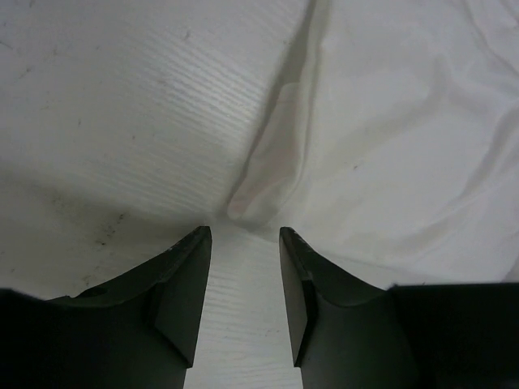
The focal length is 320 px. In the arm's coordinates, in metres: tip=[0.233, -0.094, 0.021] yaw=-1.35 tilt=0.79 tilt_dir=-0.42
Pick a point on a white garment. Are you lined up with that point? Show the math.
White garment: pixel (384, 157)
Spot straight below the gripper: (230, 225)
Error right in the image ≈ 0.111 m
Error up in the image ≈ 0.027 m
Image right, in the arm's axes = (cos(yaw), sin(yaw)) = (cos(-1.35), sin(-1.35)) = (0.219, -0.976)
Image up, in the arm's axes = (-sin(yaw), cos(yaw)) = (0.976, 0.219)
Move = error right × image right + error up × image up = 0.111 × (0.219, -0.976) + 0.027 × (0.976, 0.219) = (0.051, -0.102) m
Goal = tip + move = (0.233, -0.094) + (0.051, -0.102) = (0.284, -0.196) m
Length of the move = √(0.051² + (-0.102)²) = 0.114 m
Lined up (within 0.02 m)? 0.114 ≥ 0.02, so no
